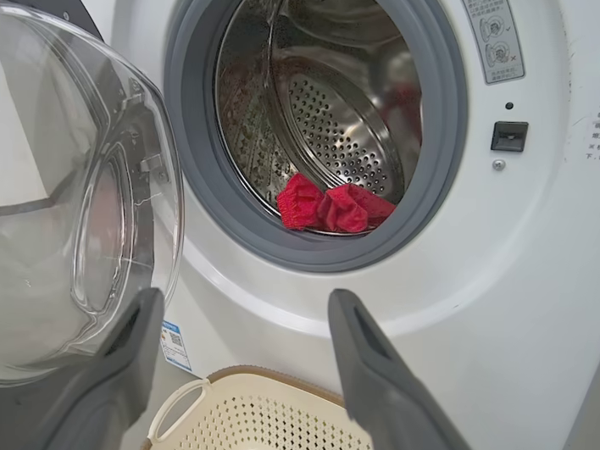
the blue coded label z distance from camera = 706 millimetres
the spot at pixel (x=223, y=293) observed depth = 574 millimetres
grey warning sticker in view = Yes
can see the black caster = No
